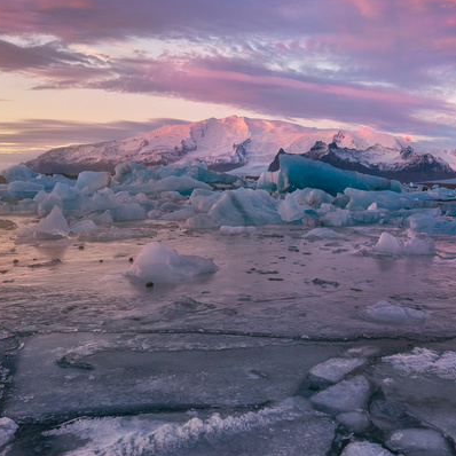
<question>what length is the ice chunk at (154,375)
(in meters) Round it.</question>
<answer>~1.6 meters.</answer>
<question>Estimate depth: the ice chunk at (154,375). (in meters) Round it.</question>
<answer>~2.9 meters.</answer>
